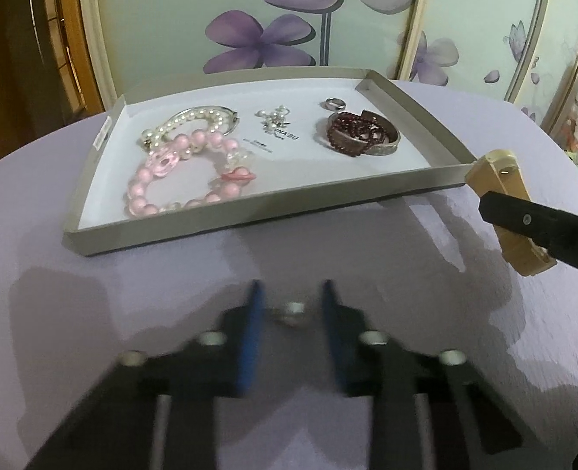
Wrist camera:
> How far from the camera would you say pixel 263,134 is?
Approx. 20.8 centimetres
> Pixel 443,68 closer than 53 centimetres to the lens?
No
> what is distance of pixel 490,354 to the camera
Approx. 10.9 centimetres
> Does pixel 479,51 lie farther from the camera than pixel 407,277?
Yes
